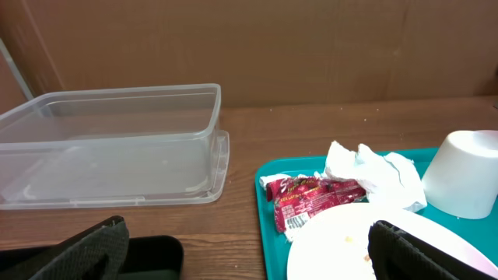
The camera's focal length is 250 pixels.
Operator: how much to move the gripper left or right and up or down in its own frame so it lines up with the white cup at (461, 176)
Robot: You'd move 9.3 in to the right and 3.4 in down.
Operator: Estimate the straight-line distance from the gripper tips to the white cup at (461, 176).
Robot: Distance is 11.9 in.
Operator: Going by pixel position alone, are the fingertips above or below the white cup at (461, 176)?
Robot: The fingertips appear below the white cup at (461, 176) in the photo.
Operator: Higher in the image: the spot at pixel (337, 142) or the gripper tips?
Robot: The spot at pixel (337, 142) is higher in the image.
